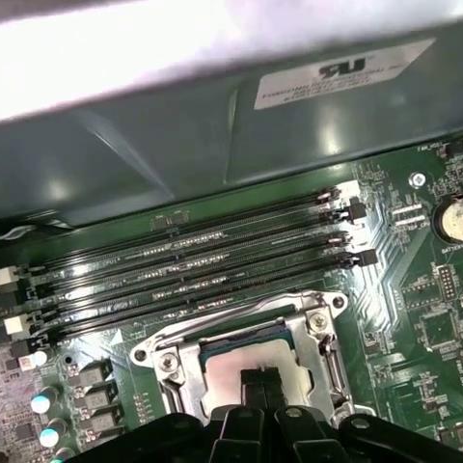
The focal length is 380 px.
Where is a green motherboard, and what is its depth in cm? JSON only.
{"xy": [428, 265], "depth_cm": 18.3}
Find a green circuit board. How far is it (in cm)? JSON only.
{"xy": [437, 298], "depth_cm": 18.3}
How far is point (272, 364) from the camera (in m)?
0.171
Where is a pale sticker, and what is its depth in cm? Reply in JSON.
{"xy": [344, 72], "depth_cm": 6.8}
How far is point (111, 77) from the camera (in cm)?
5.5
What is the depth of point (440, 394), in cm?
18.3
